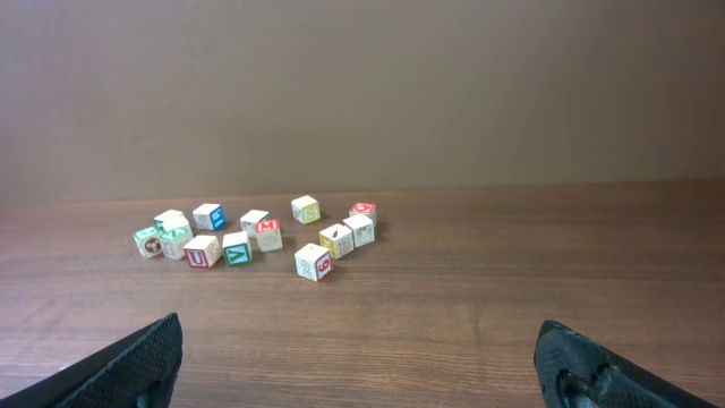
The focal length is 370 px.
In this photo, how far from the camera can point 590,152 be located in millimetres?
580

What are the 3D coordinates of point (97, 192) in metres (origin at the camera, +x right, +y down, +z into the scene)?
(-0.502, -0.021, 0.701)

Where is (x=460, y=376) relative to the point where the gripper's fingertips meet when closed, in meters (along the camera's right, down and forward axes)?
(0.082, 0.104, 0.198)

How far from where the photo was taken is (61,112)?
2.081ft

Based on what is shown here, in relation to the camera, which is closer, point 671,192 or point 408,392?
point 408,392

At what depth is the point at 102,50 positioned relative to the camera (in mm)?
580

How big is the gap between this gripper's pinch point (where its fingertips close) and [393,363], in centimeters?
23.9

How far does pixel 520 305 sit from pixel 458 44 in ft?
1.216

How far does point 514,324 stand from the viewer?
0.337 meters

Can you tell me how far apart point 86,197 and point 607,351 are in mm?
861

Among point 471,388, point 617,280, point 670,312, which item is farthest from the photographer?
point 617,280

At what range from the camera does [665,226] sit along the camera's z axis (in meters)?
0.463

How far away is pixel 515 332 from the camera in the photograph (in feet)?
1.077

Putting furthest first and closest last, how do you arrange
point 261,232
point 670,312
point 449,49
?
1. point 449,49
2. point 261,232
3. point 670,312

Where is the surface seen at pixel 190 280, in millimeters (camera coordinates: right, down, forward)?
(-203, 93, 443)

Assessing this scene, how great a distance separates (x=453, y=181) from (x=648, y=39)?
32.9 cm

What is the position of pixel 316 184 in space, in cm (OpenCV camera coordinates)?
(-7.4, -3.4, 65.1)

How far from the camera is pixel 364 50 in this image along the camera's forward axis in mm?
544

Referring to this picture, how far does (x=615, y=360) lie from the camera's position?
0.229 feet

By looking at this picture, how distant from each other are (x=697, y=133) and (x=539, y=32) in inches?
11.55

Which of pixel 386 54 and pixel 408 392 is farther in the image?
pixel 386 54

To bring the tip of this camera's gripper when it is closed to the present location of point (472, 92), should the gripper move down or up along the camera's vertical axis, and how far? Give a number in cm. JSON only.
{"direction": "up", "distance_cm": 20.3}

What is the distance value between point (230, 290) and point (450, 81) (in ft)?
1.388

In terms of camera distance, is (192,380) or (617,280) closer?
(192,380)

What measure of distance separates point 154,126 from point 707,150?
893 mm

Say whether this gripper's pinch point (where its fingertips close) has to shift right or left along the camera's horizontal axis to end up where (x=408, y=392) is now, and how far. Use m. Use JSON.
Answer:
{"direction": "right", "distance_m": 0.039}

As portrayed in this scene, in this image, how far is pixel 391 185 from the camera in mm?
639
